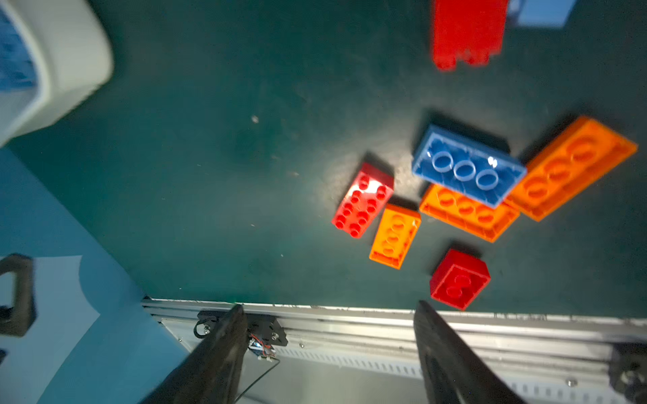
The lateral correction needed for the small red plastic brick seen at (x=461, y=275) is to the right.
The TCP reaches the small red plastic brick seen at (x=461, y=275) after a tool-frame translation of 0.125 metres right, 0.065 metres down and 0.091 metres forward.
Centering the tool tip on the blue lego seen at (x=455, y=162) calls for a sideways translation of 0.094 metres right.
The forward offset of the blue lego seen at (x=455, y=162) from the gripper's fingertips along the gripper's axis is 0.093 metres.
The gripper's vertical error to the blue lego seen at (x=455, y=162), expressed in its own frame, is 0.034 metres up.
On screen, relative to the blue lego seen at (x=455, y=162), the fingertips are lower.
